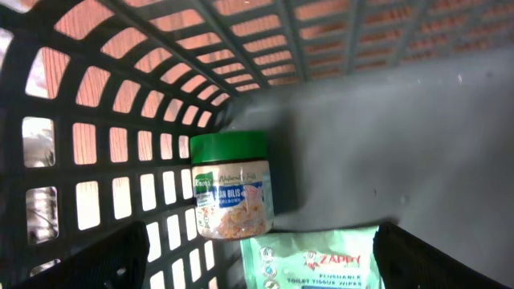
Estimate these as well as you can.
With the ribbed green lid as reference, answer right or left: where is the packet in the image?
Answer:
right
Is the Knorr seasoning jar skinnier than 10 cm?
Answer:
yes
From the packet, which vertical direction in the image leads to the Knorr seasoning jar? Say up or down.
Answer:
up
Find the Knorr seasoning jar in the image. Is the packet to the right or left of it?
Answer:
right
